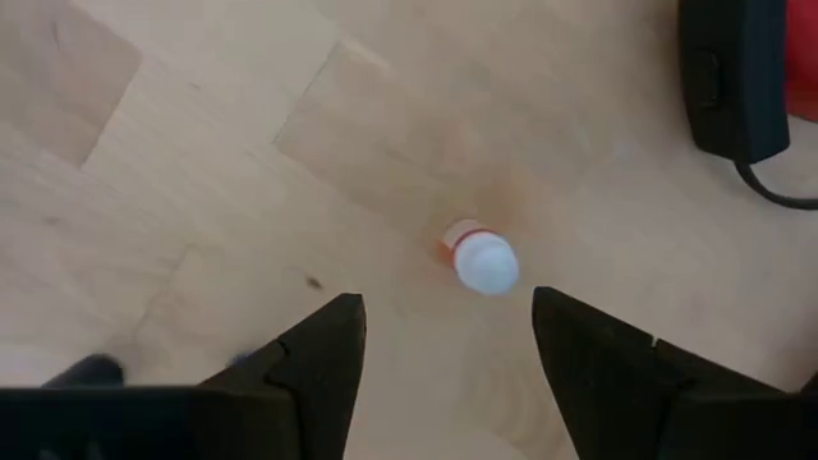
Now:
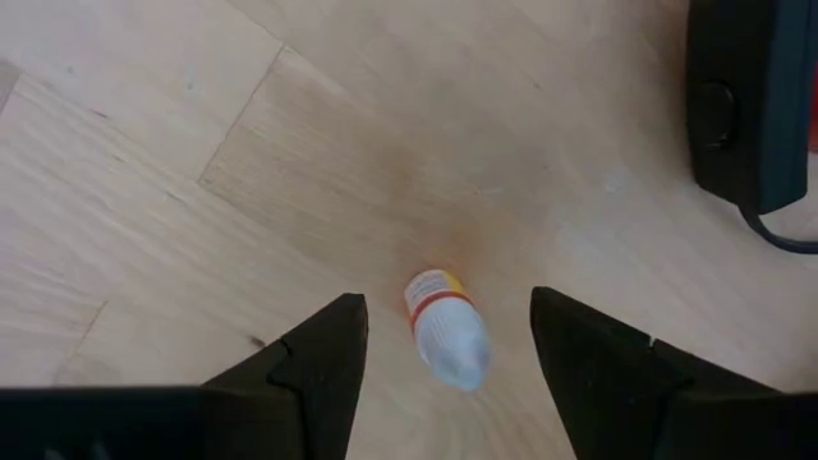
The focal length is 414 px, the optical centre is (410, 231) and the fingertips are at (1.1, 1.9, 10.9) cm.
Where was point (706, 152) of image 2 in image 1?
[699, 114]
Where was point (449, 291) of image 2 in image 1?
[480, 229]
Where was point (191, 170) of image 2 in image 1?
[267, 133]
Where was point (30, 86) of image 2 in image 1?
[148, 65]
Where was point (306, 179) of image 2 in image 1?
[360, 142]
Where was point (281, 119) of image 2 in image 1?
[341, 94]
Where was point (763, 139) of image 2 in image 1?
[746, 92]
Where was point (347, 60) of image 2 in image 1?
[395, 48]
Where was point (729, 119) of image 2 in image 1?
[715, 81]
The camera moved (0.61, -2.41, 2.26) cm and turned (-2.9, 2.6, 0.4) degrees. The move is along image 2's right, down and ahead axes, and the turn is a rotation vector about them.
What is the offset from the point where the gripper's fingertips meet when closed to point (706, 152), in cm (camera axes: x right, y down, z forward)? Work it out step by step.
Match in image 1: (699, 114)
Lens distortion: small
With the camera's turn undone = (699, 114) rotated by (2.9, -2.6, -0.4) degrees = (675, 93)
Shift in y = 93 - 152 = -59 px
Pixels from centre = 93 - 231 = -138 px
Depth = (focal length * move down - pixels from centre * move ahead) / shift = (414 * (-2.41) - (-138) * 2.26) / (-59) = (-997.74 - (-311.88)) / (-59) = -685.86 / (-59) = 11.6 cm
Right of the camera = (x - centre x) * depth / focal length = (706 - 410) * 11.6 / 414 = 8.3 cm
Down from the camera = (y - centre y) * depth / focal length = (152 - 231) * 11.6 / 414 = -2.2 cm
Offset = (right, down, depth) - fingertips = (8.3, -2.2, 11.6) - (1.1, 1.9, 10.9) = (7.2, -4.1, 0.7) cm
If I closed now, would that point be between the fingertips? no
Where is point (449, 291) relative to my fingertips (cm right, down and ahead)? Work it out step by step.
Match in image 1: (480, 229)
Lens distortion: small
With the camera's turn undone = (480, 229) rotated by (2.9, -2.6, -0.4) degrees = (461, 208)
Shift in y = 208 - 291 = -83 px
Pixels from centre = 208 - 231 = -23 px
Depth = (focal length * move down - pixels from centre * move ahead) / shift = (414 * (-2.41) - (-23) * 2.26) / (-83) = (-997.74 - (-51.98)) / (-83) = -945.76 / (-83) = 11.4 cm
Right of the camera = (x - centre x) * depth / focal length = (449 - 410) * 11.4 / 414 = 1.1 cm
Down from the camera = (y - centre y) * depth / focal length = (291 - 231) * 11.4 / 414 = 1.7 cm
Offset = (right, down, depth) - fingertips = (1.1, 1.7, 11.4) - (1.1, 1.9, 10.9) = (0.0, -0.2, 0.5) cm
If I closed now, would that point be between the fingertips? maybe
